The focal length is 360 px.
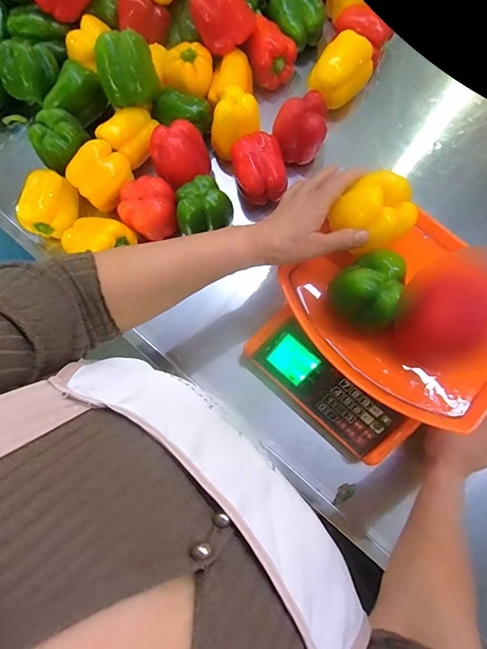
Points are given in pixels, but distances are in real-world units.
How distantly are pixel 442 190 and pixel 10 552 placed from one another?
29.66 inches

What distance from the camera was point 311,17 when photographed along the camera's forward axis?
58.6 cm

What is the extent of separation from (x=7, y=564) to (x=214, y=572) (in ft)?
0.293

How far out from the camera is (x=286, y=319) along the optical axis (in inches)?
18.59

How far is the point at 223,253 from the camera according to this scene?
0.372 meters

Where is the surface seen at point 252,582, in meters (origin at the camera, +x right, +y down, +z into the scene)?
(0.004, 0.127, 0.177)

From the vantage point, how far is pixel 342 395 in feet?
1.562

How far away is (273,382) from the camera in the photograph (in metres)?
0.519

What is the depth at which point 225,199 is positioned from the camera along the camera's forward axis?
21.10 inches

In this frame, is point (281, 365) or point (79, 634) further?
point (281, 365)

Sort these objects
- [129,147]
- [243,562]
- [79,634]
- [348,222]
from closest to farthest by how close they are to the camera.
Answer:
[79,634] → [243,562] → [348,222] → [129,147]

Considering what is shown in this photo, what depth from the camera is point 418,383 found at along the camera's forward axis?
42.2 centimetres

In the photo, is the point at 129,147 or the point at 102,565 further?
the point at 129,147

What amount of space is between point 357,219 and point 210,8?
41.2 centimetres

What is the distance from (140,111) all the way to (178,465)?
0.554 m

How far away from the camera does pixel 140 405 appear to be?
21.4 centimetres

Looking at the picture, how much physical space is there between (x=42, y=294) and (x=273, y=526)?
0.226 metres

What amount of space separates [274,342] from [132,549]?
35.8cm

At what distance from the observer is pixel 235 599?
0.166m

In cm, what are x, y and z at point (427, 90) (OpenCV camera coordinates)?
(30.4, -38.7, 59.6)

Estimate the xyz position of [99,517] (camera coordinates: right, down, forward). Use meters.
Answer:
(-0.062, 0.083, 0.155)

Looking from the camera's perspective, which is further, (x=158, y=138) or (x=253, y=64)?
(x=253, y=64)

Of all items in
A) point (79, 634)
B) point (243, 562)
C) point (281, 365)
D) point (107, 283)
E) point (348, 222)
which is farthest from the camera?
point (281, 365)
